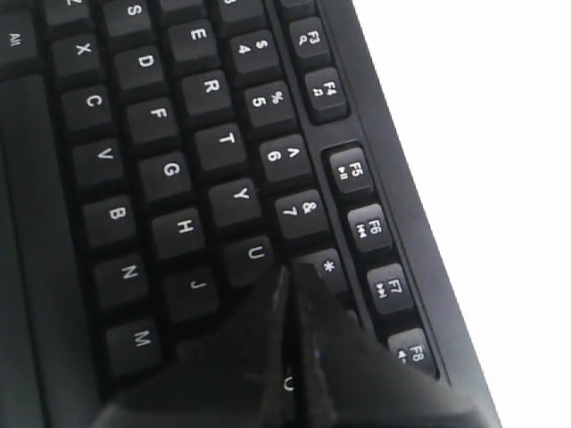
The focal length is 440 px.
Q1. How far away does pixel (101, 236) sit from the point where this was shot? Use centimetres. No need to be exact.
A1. 14 cm

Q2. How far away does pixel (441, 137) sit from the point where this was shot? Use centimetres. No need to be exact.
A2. 17 cm

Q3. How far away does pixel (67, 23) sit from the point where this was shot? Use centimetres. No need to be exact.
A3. 15 cm

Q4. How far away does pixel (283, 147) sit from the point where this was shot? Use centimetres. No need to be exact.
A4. 14 cm

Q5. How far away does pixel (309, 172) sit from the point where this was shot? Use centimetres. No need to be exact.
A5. 14 cm

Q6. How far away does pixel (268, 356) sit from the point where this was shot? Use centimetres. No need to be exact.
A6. 7 cm

